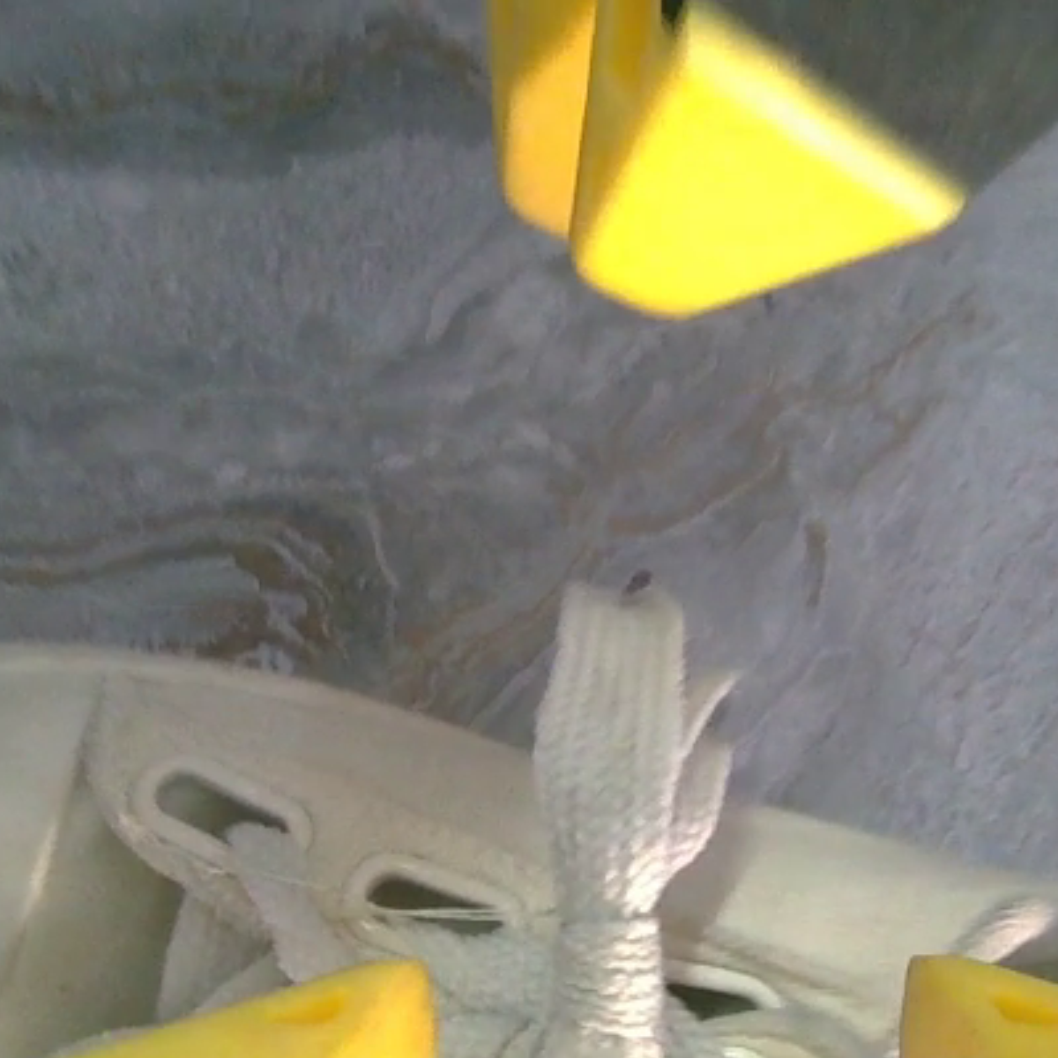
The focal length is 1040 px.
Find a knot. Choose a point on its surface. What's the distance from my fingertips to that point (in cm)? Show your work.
Where the fingertips would meet: at (667, 1018), depth ≈ 9.3 cm
Knot: at (607, 958), depth ≈ 10.4 cm
Ahead = object depth - fingertip depth = 10.4 - 9.3 = 1.1 cm
Right of the fingertips ≈ -0.6 cm
Down from the fingertips ≈ -0.2 cm
Straight-line distance = √(ahead² + right² + down²) = √(1.1² + (-0.6)² + (-0.2)²) = 1.3 cm
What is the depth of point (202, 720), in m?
0.144
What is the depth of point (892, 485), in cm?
26.3
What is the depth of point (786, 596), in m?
0.240
